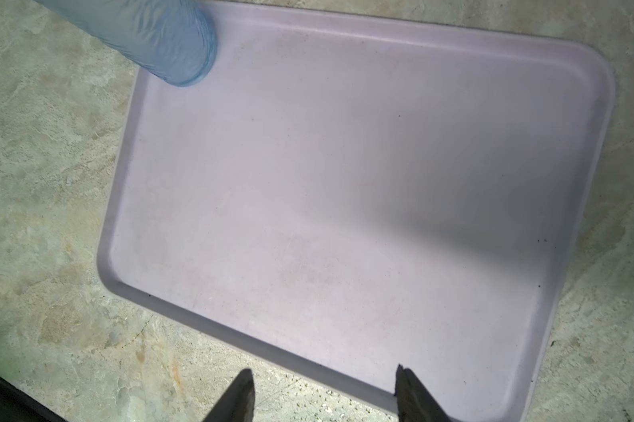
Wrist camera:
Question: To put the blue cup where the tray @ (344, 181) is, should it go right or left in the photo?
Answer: right

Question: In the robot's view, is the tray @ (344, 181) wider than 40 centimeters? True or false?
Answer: false

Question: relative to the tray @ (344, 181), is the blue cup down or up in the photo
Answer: up

